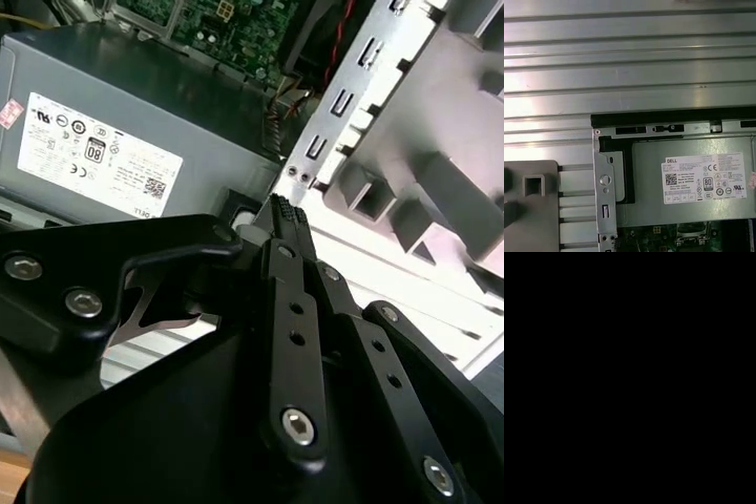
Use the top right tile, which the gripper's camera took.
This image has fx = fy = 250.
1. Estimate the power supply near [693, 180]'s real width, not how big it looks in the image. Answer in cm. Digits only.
7.7
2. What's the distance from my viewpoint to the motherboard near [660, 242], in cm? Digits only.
36.1
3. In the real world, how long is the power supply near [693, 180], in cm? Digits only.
11.0
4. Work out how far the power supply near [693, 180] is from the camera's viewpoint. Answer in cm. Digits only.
22.4
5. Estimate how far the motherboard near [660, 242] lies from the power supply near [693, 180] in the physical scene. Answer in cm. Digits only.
17.4
